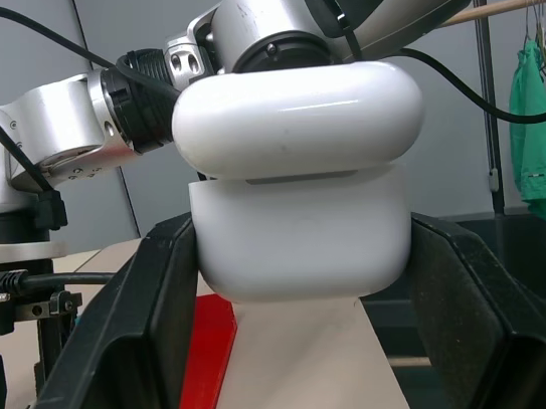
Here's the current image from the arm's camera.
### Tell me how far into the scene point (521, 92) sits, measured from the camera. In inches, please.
about 34.8 in

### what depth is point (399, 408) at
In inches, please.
about 8.3 in

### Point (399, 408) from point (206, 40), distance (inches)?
about 9.6 in

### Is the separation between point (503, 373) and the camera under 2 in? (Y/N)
N

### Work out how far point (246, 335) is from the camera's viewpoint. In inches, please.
about 12.4 in

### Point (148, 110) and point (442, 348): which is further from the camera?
point (148, 110)

